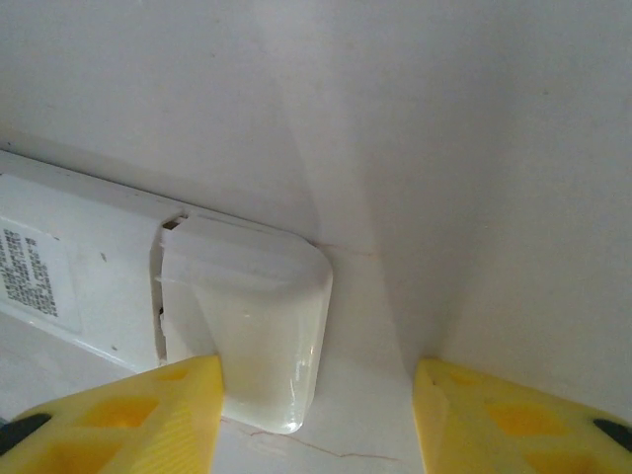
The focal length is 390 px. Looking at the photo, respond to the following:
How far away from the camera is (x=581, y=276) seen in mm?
69

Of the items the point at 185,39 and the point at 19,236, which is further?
the point at 19,236

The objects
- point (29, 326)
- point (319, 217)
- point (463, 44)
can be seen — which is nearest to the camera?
point (463, 44)

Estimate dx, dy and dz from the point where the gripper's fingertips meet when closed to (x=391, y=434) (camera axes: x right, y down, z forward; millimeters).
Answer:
(19, 18, 7)

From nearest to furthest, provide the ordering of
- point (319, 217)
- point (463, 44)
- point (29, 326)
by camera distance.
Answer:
point (463, 44) → point (319, 217) → point (29, 326)

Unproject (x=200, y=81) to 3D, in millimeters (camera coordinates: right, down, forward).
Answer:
(-25, -34, 85)

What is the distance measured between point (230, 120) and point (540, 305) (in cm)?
7.4

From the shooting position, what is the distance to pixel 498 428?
0.06m

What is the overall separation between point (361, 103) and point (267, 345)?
5.4cm

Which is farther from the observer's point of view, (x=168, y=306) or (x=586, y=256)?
(x=168, y=306)

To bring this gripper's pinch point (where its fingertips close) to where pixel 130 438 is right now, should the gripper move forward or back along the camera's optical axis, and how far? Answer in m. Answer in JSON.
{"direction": "back", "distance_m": 0.036}

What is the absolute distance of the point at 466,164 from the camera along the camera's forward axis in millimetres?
70

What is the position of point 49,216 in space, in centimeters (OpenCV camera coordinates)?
(-6.7, -0.5, 9.8)

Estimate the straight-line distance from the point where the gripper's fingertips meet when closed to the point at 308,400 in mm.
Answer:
12

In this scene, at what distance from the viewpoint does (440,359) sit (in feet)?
0.29

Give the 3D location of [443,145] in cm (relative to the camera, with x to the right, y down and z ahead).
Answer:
(2.4, -1.7, 7.0)

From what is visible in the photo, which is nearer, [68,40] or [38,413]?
[38,413]

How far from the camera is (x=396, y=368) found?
0.304 feet

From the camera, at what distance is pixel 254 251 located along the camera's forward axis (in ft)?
0.27

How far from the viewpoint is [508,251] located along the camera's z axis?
7.3 cm

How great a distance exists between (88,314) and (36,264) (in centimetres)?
2.0

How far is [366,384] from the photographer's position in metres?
0.10

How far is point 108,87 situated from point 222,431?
0.362 feet

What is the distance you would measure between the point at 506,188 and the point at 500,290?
2.1 cm

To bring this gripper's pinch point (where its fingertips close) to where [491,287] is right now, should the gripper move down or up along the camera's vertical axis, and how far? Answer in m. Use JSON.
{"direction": "up", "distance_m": 0.024}

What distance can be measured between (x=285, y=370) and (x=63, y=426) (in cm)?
4.4

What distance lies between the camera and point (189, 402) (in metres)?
0.07
